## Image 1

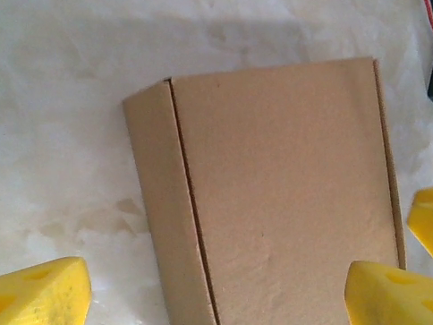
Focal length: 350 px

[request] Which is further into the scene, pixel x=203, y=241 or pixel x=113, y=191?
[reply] pixel x=113, y=191
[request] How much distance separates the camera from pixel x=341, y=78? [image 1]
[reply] 20.0 centimetres
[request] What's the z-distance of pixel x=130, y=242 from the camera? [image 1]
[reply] 18.6 centimetres
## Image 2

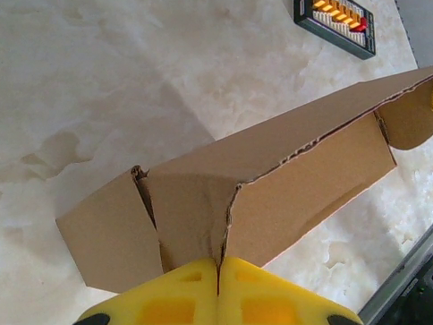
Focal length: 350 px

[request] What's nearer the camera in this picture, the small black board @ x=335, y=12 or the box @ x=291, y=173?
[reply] the box
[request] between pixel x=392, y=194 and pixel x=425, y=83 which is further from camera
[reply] pixel x=392, y=194
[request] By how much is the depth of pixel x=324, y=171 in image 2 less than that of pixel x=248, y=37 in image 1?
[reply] 5.4 centimetres
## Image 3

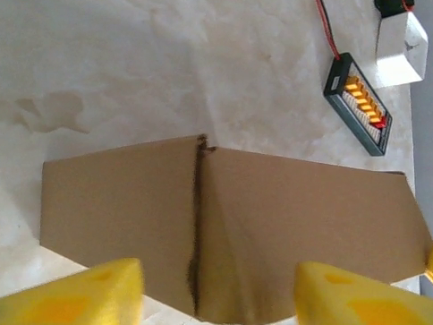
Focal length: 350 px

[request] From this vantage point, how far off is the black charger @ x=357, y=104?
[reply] 44.2 centimetres
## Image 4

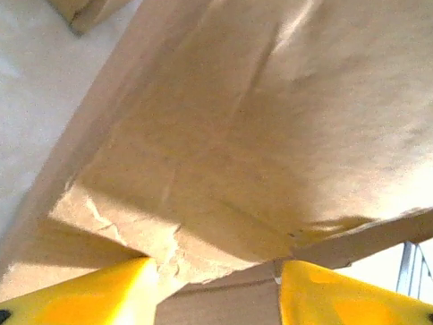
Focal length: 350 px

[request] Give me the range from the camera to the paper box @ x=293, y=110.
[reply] 5.8 centimetres
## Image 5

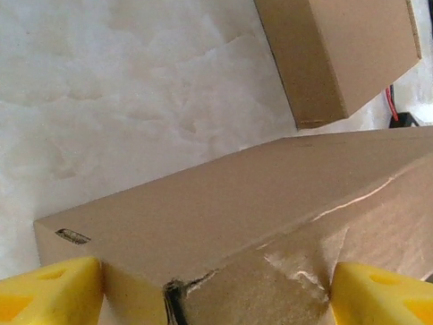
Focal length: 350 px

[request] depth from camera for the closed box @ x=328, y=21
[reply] 25.6 centimetres
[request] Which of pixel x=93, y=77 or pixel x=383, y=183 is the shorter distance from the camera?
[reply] pixel x=383, y=183
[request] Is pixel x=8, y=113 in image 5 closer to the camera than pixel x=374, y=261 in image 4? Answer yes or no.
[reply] yes
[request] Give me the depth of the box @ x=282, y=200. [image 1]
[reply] 17.6 centimetres
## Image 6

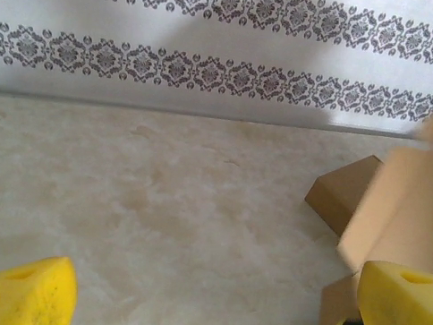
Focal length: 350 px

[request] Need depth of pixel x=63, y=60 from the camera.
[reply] 56.3 centimetres
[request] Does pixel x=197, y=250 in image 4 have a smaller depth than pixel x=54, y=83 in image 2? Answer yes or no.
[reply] yes
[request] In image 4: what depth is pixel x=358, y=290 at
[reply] 7.4 centimetres
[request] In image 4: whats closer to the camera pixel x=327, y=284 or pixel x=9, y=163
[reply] pixel x=327, y=284
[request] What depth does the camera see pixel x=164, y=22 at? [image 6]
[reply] 54.6 centimetres
